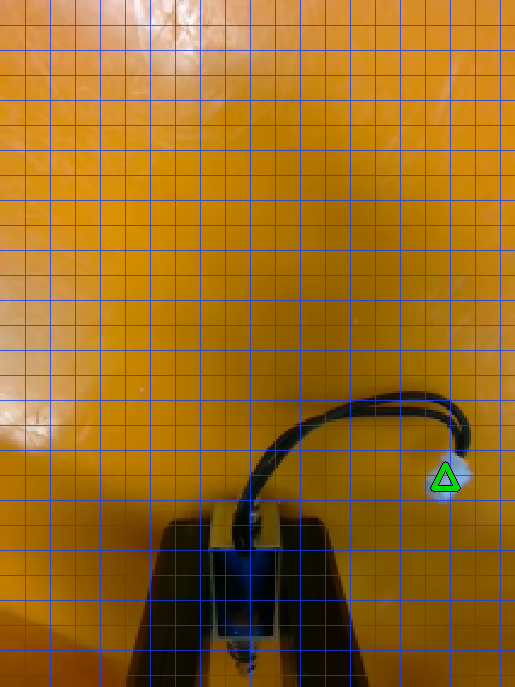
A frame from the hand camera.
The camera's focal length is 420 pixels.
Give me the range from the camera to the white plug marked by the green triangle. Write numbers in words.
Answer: Nine centimetres.
